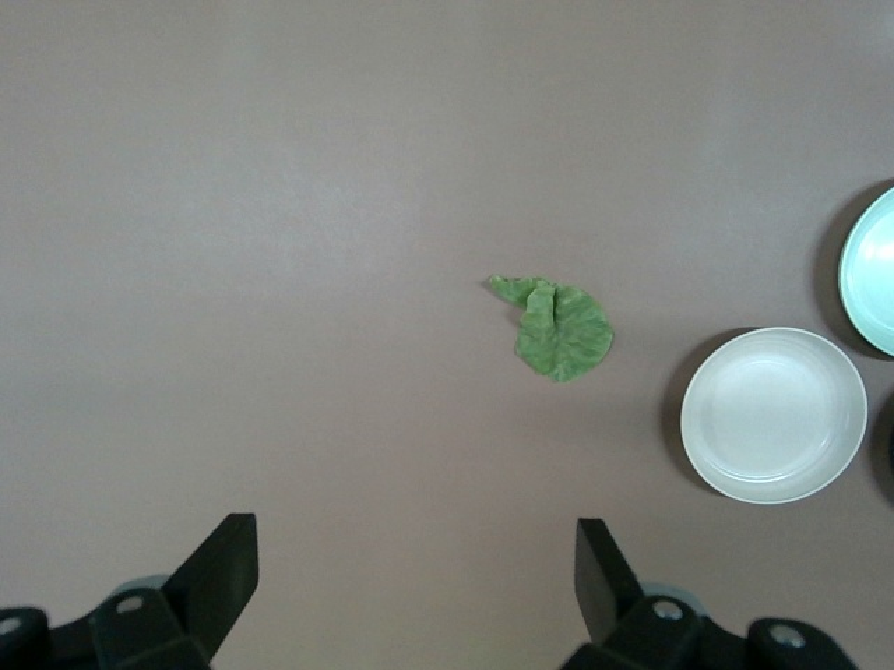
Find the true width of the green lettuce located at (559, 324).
0.093 metres
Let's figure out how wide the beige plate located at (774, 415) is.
0.201 metres
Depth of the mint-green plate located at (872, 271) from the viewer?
0.575 metres
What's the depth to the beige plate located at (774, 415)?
0.601 metres
